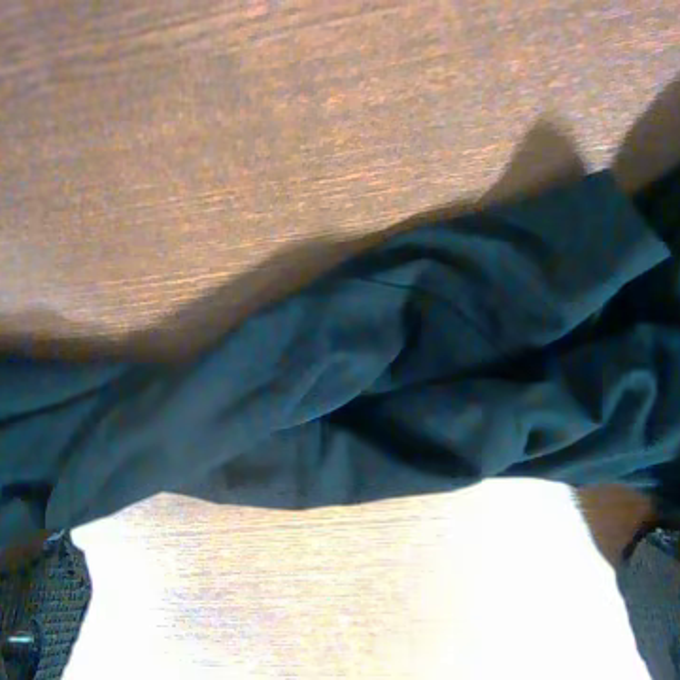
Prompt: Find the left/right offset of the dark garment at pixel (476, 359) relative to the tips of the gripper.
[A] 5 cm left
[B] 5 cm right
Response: [B] 5 cm right

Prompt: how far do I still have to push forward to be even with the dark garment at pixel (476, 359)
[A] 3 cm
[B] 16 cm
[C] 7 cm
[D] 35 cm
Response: [B] 16 cm

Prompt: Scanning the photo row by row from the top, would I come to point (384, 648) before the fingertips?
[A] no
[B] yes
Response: [A] no

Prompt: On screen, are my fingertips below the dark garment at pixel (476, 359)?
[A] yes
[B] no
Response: [A] yes

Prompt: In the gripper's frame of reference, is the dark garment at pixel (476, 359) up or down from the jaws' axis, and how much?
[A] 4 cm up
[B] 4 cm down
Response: [B] 4 cm down

